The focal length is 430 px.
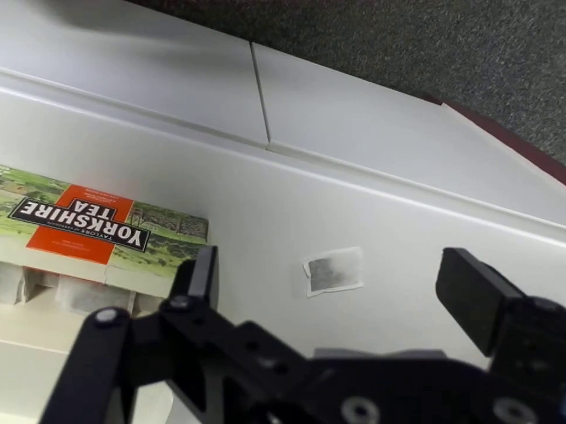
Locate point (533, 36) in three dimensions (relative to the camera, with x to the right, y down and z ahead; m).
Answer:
(0.753, -0.532, 1.364)

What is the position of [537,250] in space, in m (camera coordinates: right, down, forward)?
(0.326, 0.050, 0.581)

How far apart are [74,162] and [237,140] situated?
18.0 cm

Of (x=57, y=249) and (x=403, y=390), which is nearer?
(x=403, y=390)

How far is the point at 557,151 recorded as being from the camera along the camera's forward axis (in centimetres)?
159.0

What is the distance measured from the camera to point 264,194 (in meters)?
0.487

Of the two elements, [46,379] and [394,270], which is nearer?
[46,379]

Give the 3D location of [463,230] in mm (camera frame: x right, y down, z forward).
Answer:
(221, 23, 549)

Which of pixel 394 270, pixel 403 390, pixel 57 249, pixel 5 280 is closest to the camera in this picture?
pixel 403 390

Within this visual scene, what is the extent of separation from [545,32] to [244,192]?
1.318m

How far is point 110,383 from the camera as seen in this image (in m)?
0.084

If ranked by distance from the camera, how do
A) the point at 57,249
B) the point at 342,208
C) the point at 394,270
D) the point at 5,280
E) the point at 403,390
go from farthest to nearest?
1. the point at 394,270
2. the point at 342,208
3. the point at 5,280
4. the point at 57,249
5. the point at 403,390

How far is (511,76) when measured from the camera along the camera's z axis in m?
1.423

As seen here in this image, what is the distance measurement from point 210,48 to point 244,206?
0.566 m

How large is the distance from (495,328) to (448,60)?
1.405 metres

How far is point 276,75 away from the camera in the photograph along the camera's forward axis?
89.0 centimetres

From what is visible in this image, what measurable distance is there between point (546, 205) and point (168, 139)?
1.928 ft

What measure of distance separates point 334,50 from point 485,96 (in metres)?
0.534

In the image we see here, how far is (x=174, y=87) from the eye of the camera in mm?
582

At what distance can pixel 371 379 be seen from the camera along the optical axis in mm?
85

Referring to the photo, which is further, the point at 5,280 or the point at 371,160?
the point at 371,160

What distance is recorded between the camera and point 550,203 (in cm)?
71.3

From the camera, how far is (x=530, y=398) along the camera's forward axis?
0.078 metres
